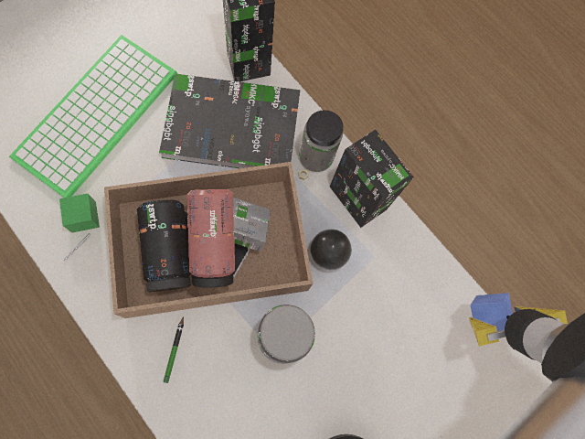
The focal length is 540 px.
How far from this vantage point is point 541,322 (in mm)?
634

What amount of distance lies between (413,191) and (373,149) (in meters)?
1.19

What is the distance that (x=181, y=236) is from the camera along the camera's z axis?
2.707 feet

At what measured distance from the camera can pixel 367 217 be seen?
86.0 cm

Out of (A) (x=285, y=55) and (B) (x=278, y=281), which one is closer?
(B) (x=278, y=281)

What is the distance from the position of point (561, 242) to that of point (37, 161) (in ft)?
5.65

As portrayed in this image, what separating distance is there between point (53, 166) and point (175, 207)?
246 millimetres

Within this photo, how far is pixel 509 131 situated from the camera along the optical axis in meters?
2.02

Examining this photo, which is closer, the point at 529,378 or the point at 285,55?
the point at 529,378

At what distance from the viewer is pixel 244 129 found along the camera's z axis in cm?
92.9

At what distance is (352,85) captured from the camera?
2.03 metres

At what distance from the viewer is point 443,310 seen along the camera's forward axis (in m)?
0.89

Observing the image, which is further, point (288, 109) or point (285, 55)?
point (285, 55)

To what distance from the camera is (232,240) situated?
0.78 m

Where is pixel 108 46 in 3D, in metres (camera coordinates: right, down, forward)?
(-0.343, -0.323, 0.983)

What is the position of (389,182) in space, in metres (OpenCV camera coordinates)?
(0.138, -0.053, 0.770)

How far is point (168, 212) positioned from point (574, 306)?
1575 mm
